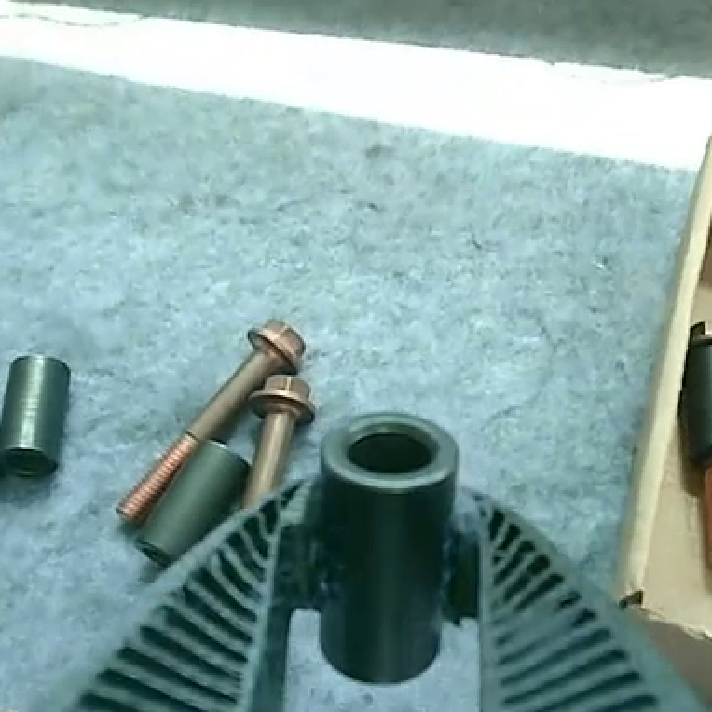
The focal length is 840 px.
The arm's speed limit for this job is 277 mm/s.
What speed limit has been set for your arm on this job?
The arm's speed limit is 277 mm/s.
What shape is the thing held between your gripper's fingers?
It is a hollow cylinder.
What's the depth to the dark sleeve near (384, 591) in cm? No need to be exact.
11
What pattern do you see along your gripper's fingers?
Rows of parallel ribs
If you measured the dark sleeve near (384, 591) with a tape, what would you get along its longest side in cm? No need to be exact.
4
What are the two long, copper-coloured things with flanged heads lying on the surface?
They are bolts.
